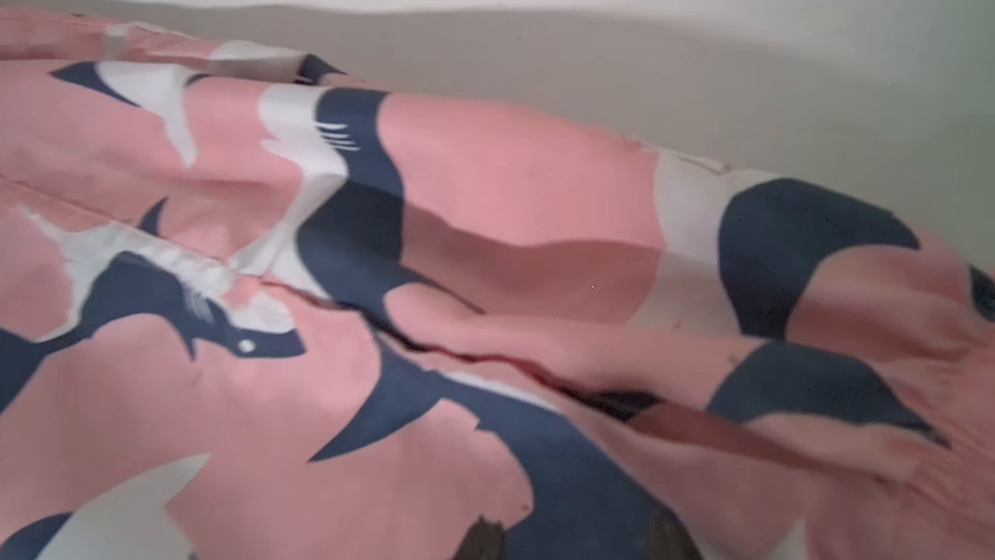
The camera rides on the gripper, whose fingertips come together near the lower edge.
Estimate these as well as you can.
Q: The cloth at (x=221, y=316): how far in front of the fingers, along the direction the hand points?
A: Looks like 8.4 centimetres.
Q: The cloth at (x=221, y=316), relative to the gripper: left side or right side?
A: Left, no doubt.
